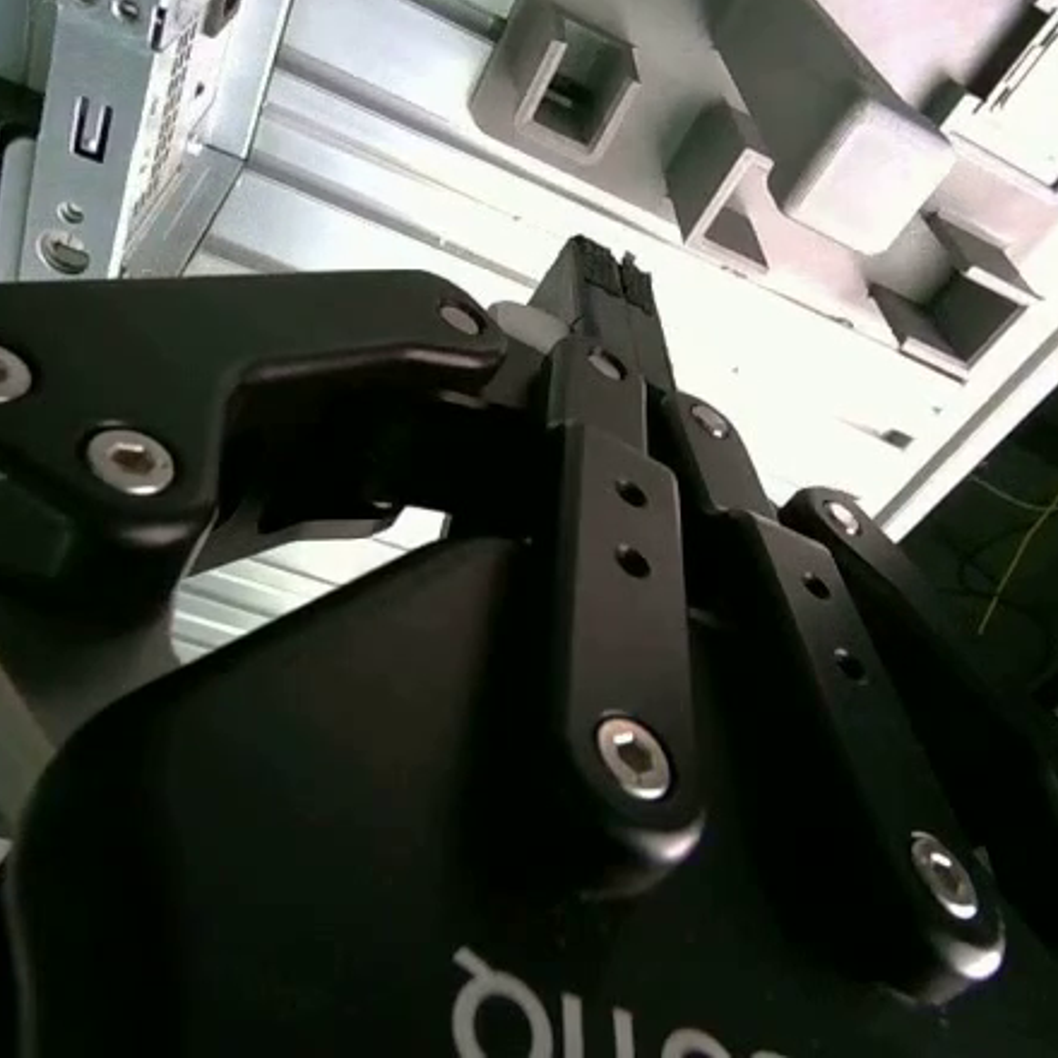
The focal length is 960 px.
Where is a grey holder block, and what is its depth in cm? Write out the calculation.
Pixel: (859, 162)
Endpoints: (768, 153), (867, 61)
Apparent span = sqrt((867 - 768)^2 + (153 - 61)^2) = 135 px
Physical span: about 2.9 cm
Distance = focal length * physical span / apparent span = 960 * 2.9 / 135 = 20.6 cm
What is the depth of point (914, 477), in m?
0.447
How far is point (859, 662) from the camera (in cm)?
9.5
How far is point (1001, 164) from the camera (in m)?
0.329
